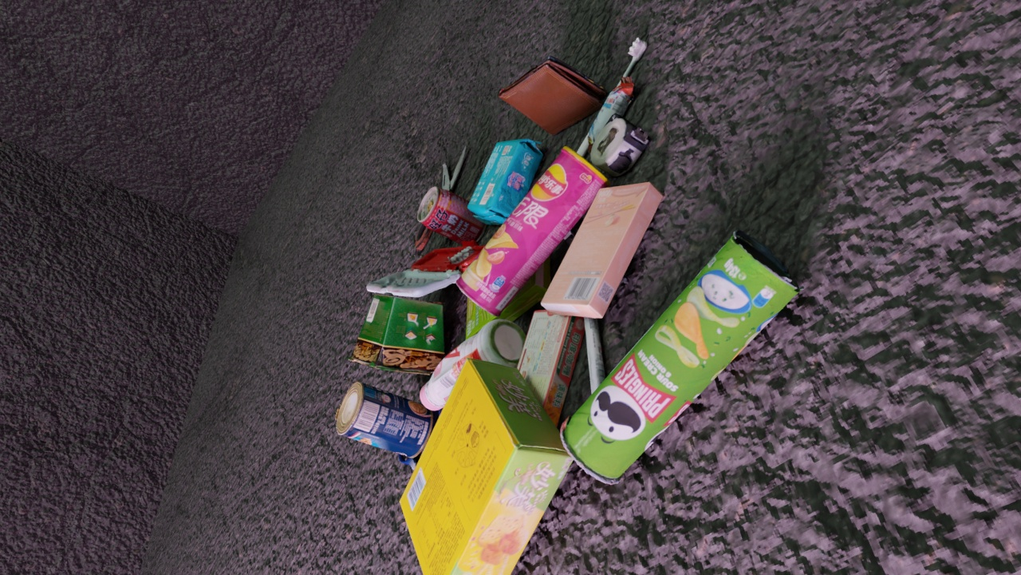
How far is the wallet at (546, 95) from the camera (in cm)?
99.8
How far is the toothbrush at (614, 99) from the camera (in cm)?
94.8
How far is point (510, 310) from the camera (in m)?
0.95
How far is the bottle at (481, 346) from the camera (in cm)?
93.0
